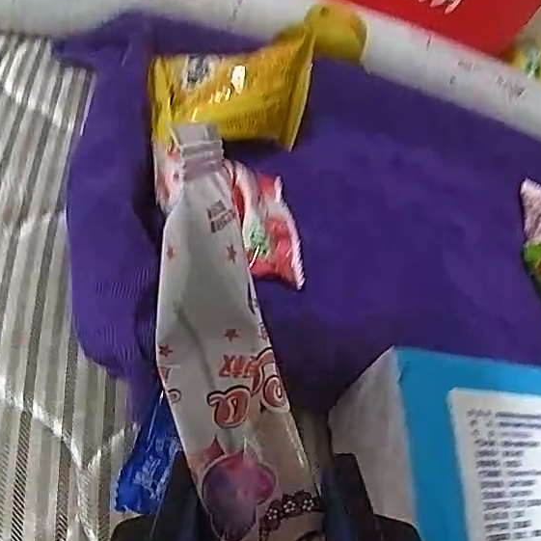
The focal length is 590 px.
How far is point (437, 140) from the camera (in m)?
0.372
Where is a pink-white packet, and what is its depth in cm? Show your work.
Location: (222, 383)
Opposite edges: (170, 406), (282, 382)
Size in the image = sqrt((282 - 170)^2 + (406 - 382)^2) = 115 px
Actual size: about 2.2 cm
Depth = focal length * actual size / size in the image = 590 * 2.2 / 115 = 11.3 cm
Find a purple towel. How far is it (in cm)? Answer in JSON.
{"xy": [398, 182], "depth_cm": 35.0}
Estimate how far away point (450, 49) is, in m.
0.344
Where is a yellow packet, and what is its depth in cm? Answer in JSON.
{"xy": [254, 95], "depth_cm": 27.0}
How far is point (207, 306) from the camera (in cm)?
11.1
